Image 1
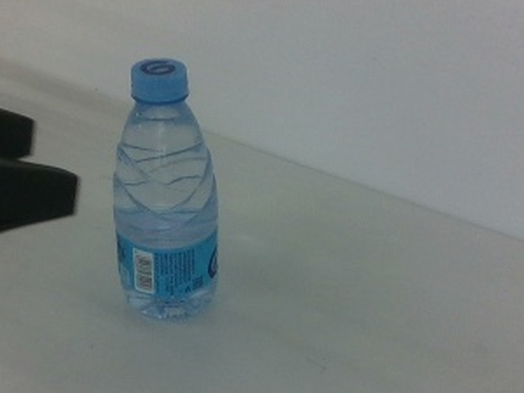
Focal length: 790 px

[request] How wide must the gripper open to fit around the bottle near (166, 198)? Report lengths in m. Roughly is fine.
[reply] approx. 0.06m
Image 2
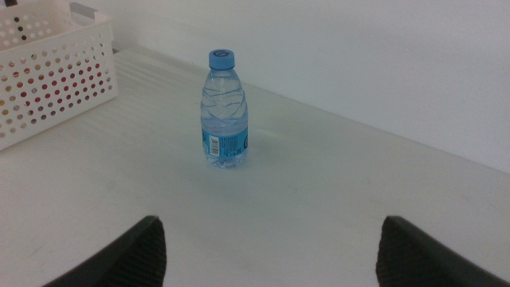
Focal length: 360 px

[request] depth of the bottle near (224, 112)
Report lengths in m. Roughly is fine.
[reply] approx. 0.46m
